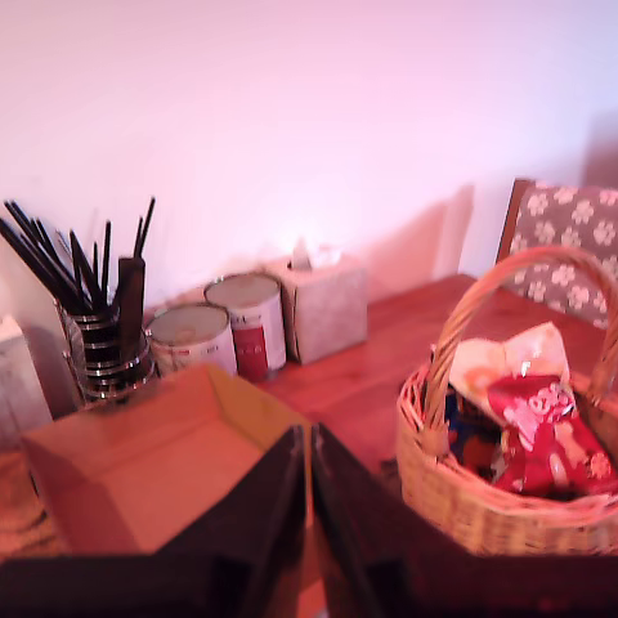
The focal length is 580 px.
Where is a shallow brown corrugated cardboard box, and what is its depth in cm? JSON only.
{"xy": [130, 473], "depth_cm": 55.7}
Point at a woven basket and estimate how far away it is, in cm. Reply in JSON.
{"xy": [491, 520], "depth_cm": 41.0}
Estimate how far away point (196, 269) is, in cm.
76.1
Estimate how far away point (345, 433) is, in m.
0.66
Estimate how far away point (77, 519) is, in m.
0.51
